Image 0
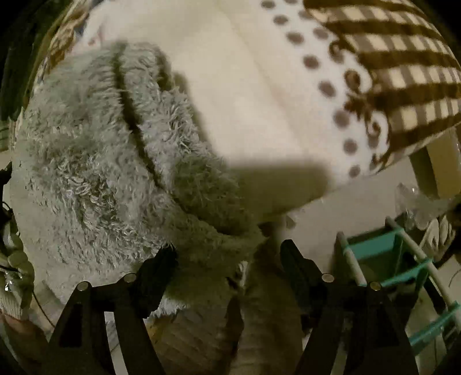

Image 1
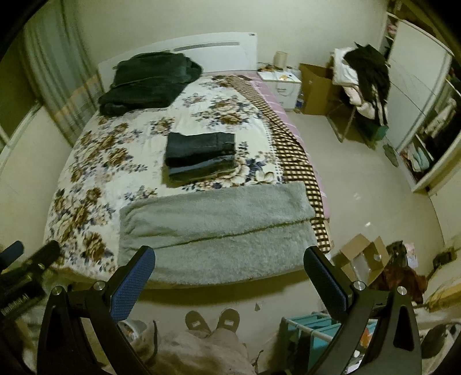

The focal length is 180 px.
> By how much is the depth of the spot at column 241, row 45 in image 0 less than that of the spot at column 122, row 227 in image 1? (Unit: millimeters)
537 mm.
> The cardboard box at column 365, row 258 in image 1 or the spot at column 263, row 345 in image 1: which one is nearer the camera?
The spot at column 263, row 345 in image 1.
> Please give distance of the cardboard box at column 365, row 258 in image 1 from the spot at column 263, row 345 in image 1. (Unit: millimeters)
Approx. 993 mm.
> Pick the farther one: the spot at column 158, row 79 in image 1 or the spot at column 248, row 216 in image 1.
The spot at column 158, row 79 in image 1.
